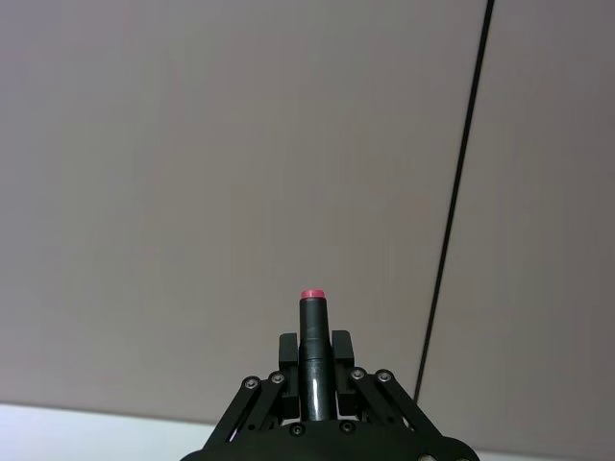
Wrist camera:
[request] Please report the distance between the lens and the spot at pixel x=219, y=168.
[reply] about 25 cm
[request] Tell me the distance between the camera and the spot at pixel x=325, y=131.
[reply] about 23 cm
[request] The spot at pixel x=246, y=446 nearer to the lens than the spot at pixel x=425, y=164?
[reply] yep
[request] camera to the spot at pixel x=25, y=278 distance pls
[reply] about 31 cm
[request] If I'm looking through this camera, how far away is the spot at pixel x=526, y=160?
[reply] about 23 cm
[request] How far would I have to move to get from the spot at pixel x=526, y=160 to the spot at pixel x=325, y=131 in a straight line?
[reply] about 12 cm
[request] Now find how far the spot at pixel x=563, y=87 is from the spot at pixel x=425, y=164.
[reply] about 8 cm
